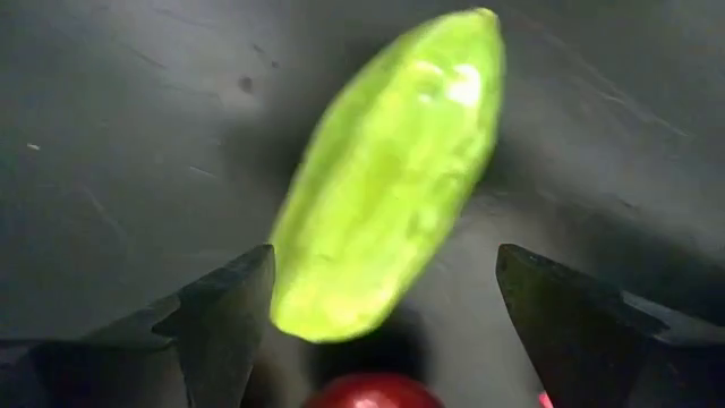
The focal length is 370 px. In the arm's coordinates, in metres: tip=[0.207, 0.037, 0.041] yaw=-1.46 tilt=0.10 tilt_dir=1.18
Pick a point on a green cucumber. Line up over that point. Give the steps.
Green cucumber: at (391, 187)
Going straight down, the gripper lands at: (396, 266)
Gap right in the image ≈ -0.002 m
Gap up in the image ≈ 0.024 m
Image right, in the arm's axes = (cos(yaw), sin(yaw)) = (cos(-1.46), sin(-1.46)) = (0.111, -0.994)
Image up, in the arm's axes = (-sin(yaw), cos(yaw)) = (0.994, 0.111)
Move = gap right × image right + gap up × image up = -0.002 × (0.111, -0.994) + 0.024 × (0.994, 0.111) = (0.024, 0.005) m
New position = tip + move = (0.207, 0.037) + (0.024, 0.005) = (0.231, 0.042) m
Length of the move = √(0.024² + 0.005²) = 0.025 m
Lined up to begin with (within 0.02 m)? 0.025 ≥ 0.02, so no
